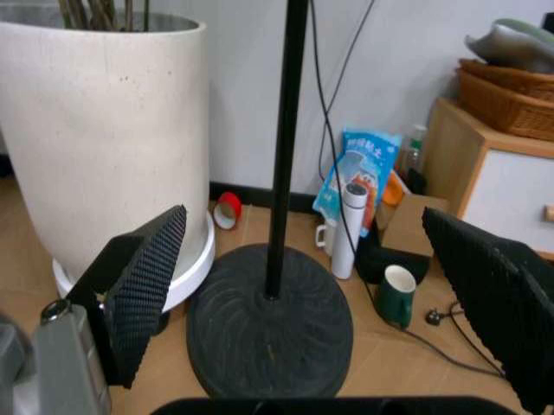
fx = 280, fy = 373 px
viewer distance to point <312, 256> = 93 cm.
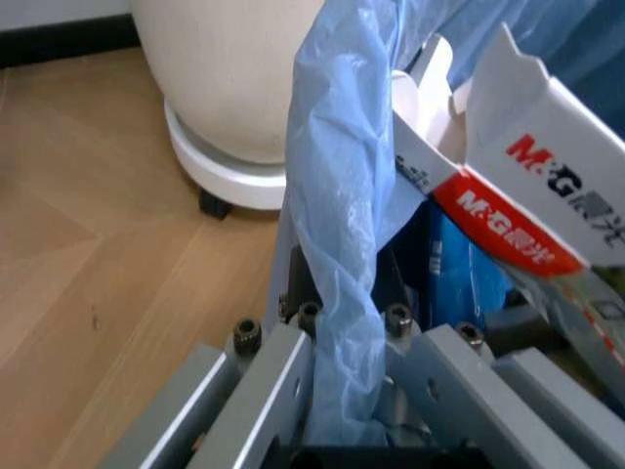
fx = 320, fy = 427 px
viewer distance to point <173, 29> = 37 cm.
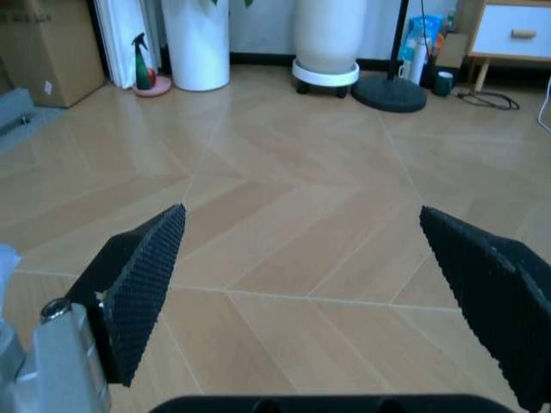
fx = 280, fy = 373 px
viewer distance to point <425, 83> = 178 cm.
